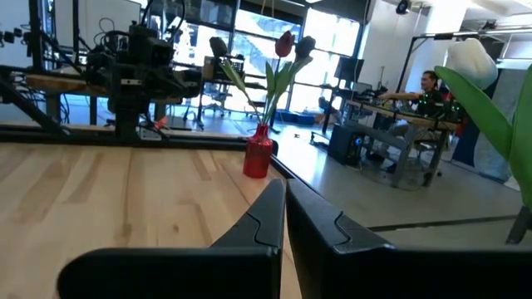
Out of the red vase and the white tulip near <470, 61>, which is the smaller object in actual size? Return JSON. Answer: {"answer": "white tulip"}
In the photo, compared with the dark tulip near <285, 41>, is the red vase down or up? Return JSON. Answer: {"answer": "down"}
Using the red vase as the anchor, say whether the white tulip near <470, 61> is right or left of it in the image. Return JSON. Answer: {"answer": "right"}
From where the camera sits, is the dark tulip near <285, 41> closer or farther than the white tulip near <470, 61>? Return JSON. Answer: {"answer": "farther"}
